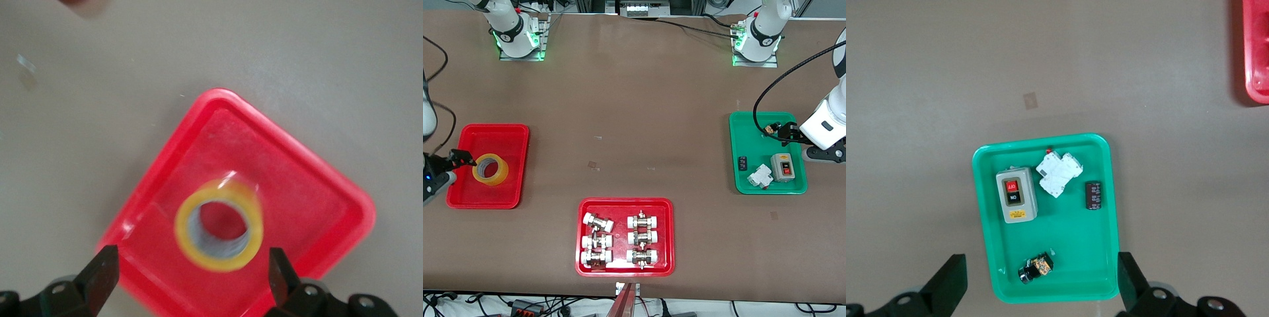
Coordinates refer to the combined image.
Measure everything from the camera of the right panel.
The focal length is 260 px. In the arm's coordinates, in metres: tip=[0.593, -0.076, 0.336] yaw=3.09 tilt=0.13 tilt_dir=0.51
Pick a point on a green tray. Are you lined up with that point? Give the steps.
Green tray: pixel (991, 263)
Going straight down, the gripper lands at: (1072, 168)
Offset right in the image ≈ -0.167 m
Offset up in the image ≈ -0.197 m
Image right, in the arm's axes = (cos(yaw), sin(yaw)) = (cos(3.09), sin(3.09)) = (-0.999, 0.052)
Image up, in the arm's axes = (-sin(yaw), cos(yaw)) = (-0.052, -0.999)
Move = offset right × image right + offset up × image up = -0.167 × (-0.999, 0.052) + (-0.197) × (-0.052, -0.999) = (0.177, 0.188) m
Target = tip + move = (0.593, -0.076) + (0.177, 0.188) = (0.770, 0.112) m
Length of the move = √(0.177² + 0.188²) = 0.258 m
Lined up (within 0.02 m)? 0.258 ≥ 0.02, so no
